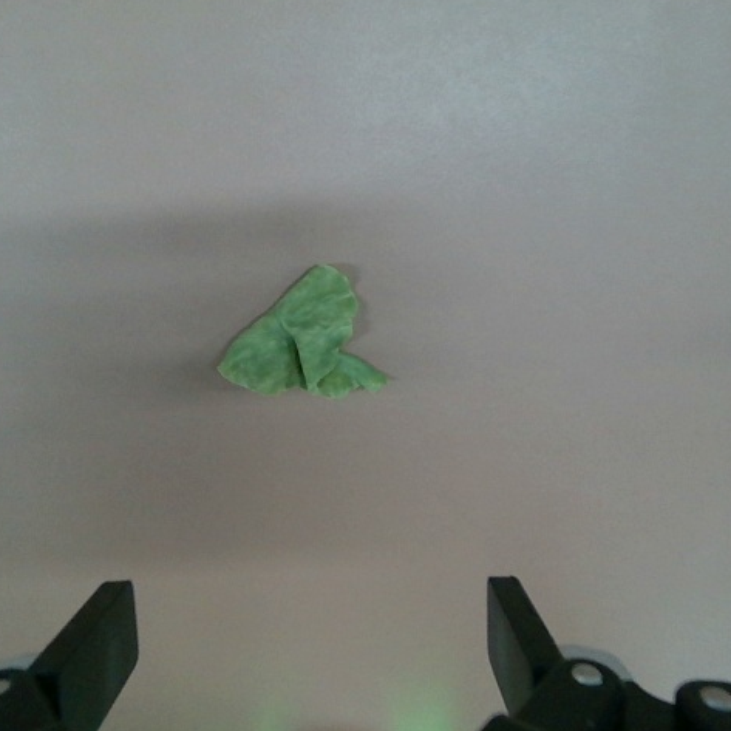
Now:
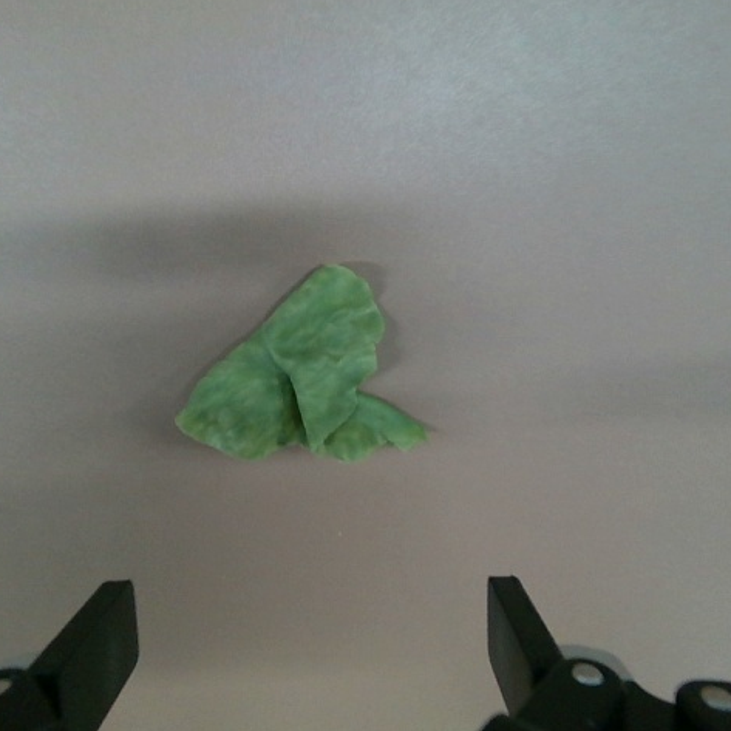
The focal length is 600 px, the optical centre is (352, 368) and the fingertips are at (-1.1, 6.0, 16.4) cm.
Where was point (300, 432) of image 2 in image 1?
[301, 377]
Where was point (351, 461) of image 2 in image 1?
[335, 397]
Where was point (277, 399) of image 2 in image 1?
[286, 355]
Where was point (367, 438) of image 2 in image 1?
[346, 382]
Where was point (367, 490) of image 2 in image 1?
[346, 420]
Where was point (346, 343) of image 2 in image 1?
[332, 317]
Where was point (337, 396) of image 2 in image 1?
[326, 353]
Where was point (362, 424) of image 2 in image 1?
[343, 373]
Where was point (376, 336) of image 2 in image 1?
[352, 312]
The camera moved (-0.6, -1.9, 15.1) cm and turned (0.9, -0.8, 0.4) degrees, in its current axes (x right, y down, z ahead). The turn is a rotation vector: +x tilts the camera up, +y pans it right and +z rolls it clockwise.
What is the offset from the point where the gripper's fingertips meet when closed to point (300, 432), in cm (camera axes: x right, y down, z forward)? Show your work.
In image 1: (301, 377)
Lens distortion: small
With the camera's turn undone = (301, 377) rotated by (-0.9, 0.8, -0.4) degrees = (310, 387)
Parallax in y = 387 − 432 = -45 px
Pixels from centre = 387 − 368 = 19 px
Depth = (focal length × move down − pixels from centre × move ahead) / parallax = (600 × (-1.9) − 19 × 15.1) / (-45) = (-1140 − 286.9) / (-45) = -1426.9 / (-45) = 31.7 cm
Right of the camera = (x − centre x) × depth / focal length = (300 − 352) × 31.7 / 600 = -2.7 cm
Down from the camera = (y − centre y) × depth / focal length = (432 − 368) × 31.7 / 600 = 3.4 cm
From the fingertips = (right, down, depth) − fingertips = (-2.7, 3.4, 31.7) − (-1.1, 6.0, 16.4) = (-1.6, -2.6, 15.3) cm
Between the fingers? no
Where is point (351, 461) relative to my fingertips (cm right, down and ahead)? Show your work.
In image 1: (335, 397)
Lens distortion: small
With the camera's turn undone = (335, 397) rotated by (-0.9, 0.8, -0.4) degrees = (344, 407)
Parallax in y = 407 − 461 = -54 px
Pixels from centre = 407 − 368 = 39 px
Depth = (focal length × move down − pixels from centre × move ahead) / parallax = (600 × (-1.9) − 39 × 15.1) / (-54) = (-1140 − 588.9) / (-54) = -1728.9 / (-54) = 32.0 cm
Right of the camera = (x − centre x) × depth / focal length = (351 − 352) × 32.0 / 600 = -0.1 cm
Down from the camera = (y − centre y) × depth / focal length = (461 − 368) × 32.0 / 600 = 5.0 cm
From the fingertips = (right, down, depth) − fingertips = (-0.1, 5.0, 32.0) − (-1.1, 6.0, 16.4) = (1.0, -1.0, 15.6) cm
Between the fingers? no
